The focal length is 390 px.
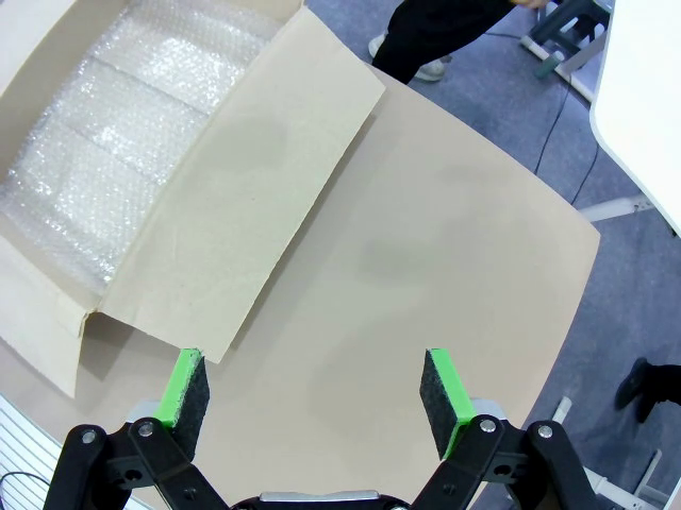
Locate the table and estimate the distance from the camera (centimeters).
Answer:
(427, 267), 42.3 centimeters

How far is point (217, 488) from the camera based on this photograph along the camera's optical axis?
37.1 centimetres

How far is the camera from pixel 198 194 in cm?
29.4

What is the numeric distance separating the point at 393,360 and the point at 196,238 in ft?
0.800

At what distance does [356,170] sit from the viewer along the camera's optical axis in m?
0.419

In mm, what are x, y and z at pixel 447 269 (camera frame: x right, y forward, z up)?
(121, 426, -8)

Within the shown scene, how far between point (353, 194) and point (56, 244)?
0.337m

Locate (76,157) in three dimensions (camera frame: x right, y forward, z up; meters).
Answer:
(-0.311, 0.364, 0.123)

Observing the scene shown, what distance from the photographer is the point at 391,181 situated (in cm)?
42.4

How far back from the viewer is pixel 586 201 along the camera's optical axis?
1.496 meters

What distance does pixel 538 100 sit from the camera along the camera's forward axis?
1.508m

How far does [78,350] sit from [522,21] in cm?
218.0

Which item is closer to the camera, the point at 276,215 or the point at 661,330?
the point at 276,215

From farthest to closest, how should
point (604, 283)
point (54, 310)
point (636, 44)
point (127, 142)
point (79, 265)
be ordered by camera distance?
point (604, 283)
point (636, 44)
point (127, 142)
point (79, 265)
point (54, 310)

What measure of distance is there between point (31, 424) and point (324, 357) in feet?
1.392

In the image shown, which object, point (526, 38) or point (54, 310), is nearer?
point (54, 310)

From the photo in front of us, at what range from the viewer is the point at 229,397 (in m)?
0.382

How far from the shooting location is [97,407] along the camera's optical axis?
0.357 m
